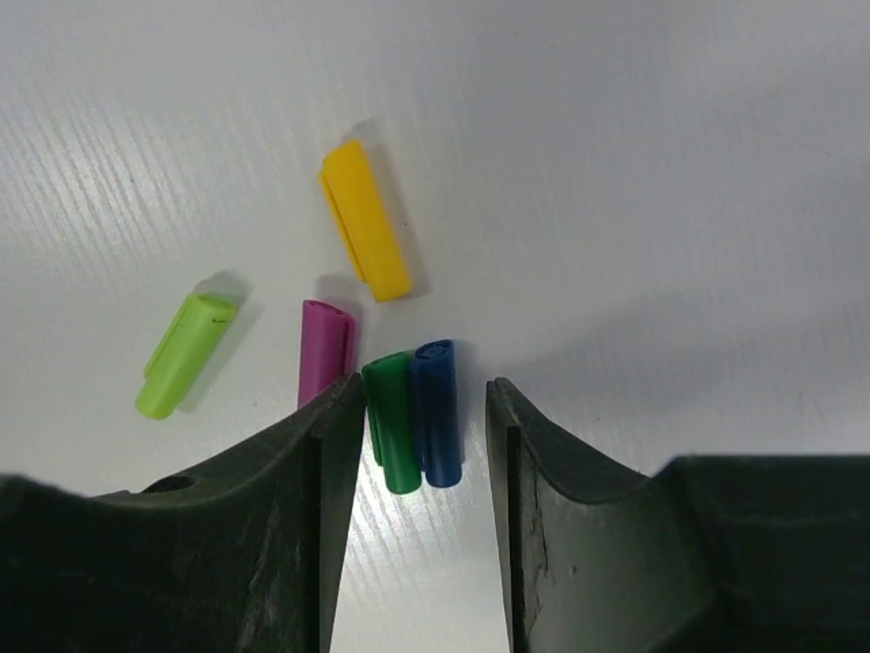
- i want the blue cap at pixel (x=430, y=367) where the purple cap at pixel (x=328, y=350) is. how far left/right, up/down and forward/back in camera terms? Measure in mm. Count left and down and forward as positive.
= 28, -4, 6
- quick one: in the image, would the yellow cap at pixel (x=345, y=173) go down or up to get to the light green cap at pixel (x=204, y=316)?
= down
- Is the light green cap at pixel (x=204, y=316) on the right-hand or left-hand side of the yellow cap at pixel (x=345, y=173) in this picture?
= left
